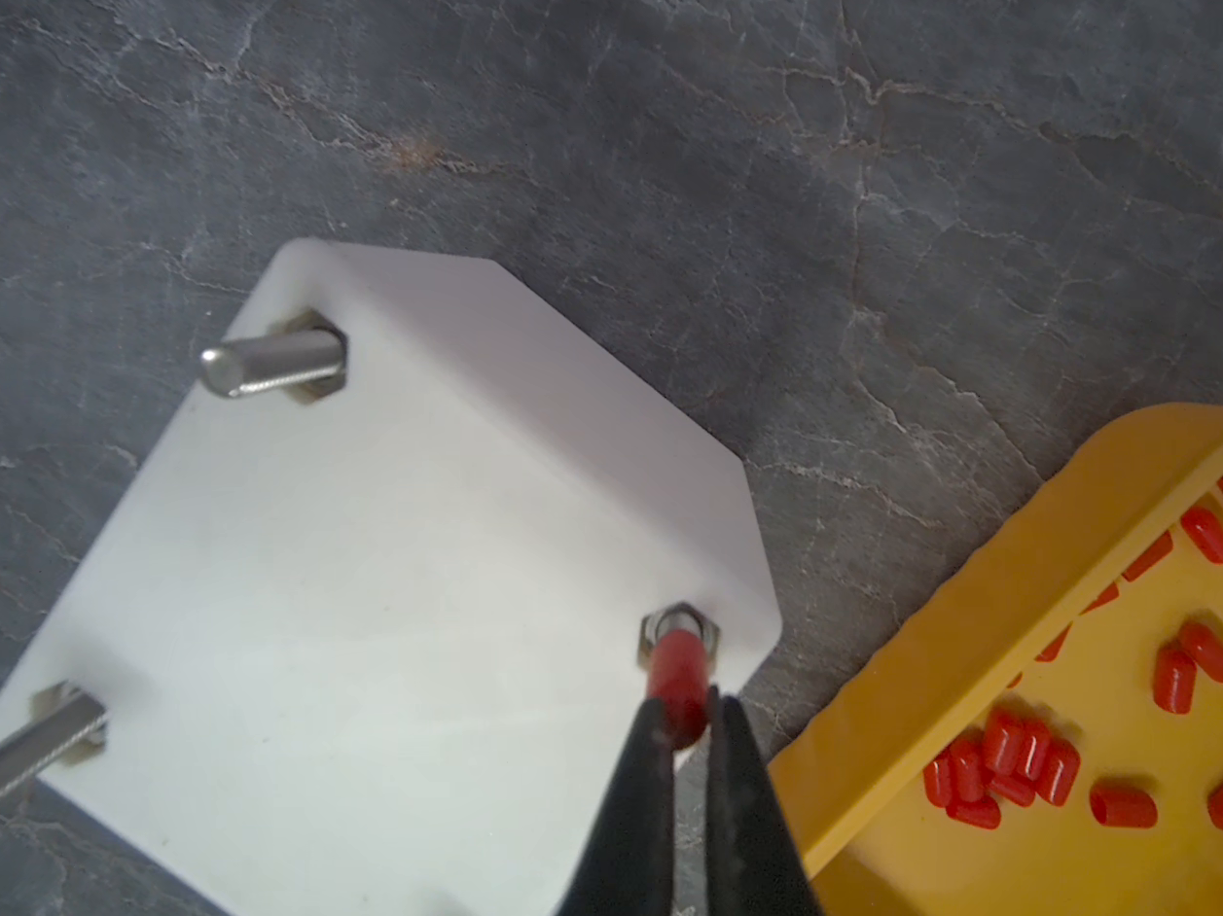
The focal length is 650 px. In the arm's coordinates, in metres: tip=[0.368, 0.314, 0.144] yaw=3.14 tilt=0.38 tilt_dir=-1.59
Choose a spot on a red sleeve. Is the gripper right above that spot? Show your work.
Red sleeve: at (672, 673)
Spot straight below the gripper: (686, 666)
Error right in the image ≈ -0.002 m
Error up in the image ≈ 0.007 m
Image right, in the arm's axes = (cos(yaw), sin(yaw)) = (cos(3.14), sin(3.14)) = (-1.000, 0.002)
Image up, in the arm's axes = (-sin(yaw), cos(yaw)) = (-0.002, -1.000)
Move = error right · image right + error up · image up = -0.002 · (-1.000, 0.002) + 0.007 · (-0.002, -1.000) = (0.002, -0.007) m
Goal = tip + move = (0.368, 0.314) + (0.002, -0.007) = (0.370, 0.307) m
Distance to move = √(0.002² + (-0.007)²) = 0.007 m
Lined up (within 0.02 m)? 0.007 < 0.02, so yes
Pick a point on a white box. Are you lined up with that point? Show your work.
White box: at (371, 612)
Spot straight below the gripper: (686, 666)
Error right in the image ≈ -0.056 m
Error up in the image ≈ 0.009 m
Image right, in the arm's axes = (cos(yaw), sin(yaw)) = (cos(3.14), sin(3.14)) = (-1.000, 0.002)
Image up, in the arm's axes = (-sin(yaw), cos(yaw)) = (-0.002, -1.000)
Move = error right · image right + error up · image up = -0.056 · (-1.000, 0.002) + 0.009 · (-0.002, -1.000) = (0.056, -0.009) m
Goal = tip + move = (0.368, 0.314) + (0.056, -0.009) = (0.424, 0.305) m
Distance to move = √(0.056² + (-0.009)²) = 0.057 m
Lined up (within 0.02 m)? 0.057 ≥ 0.02, so no
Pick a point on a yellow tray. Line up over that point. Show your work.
Yellow tray: at (1007, 588)
Spot straight below the gripper: (686, 666)
Error right in the image ≈ 0.093 m
Error up in the image ≈ -0.016 m (measured parallel to the ground, though from here the point appears above the landing spot)
Image right, in the arm's axes = (cos(yaw), sin(yaw)) = (cos(3.14), sin(3.14)) = (-1.000, 0.002)
Image up, in the arm's axes = (-sin(yaw), cos(yaw)) = (-0.002, -1.000)
Move = error right · image right + error up · image up = 0.093 · (-1.000, 0.002) + (-0.016) · (-0.002, -1.000) = (-0.093, 0.016) m
Goal = tip + move = (0.368, 0.314) + (-0.093, 0.016) = (0.275, 0.330) m
Distance to move = √((-0.093)² + 0.016²) = 0.094 m
Lined up to begin with (within 0.02 m)? 0.094 ≥ 0.02, so no
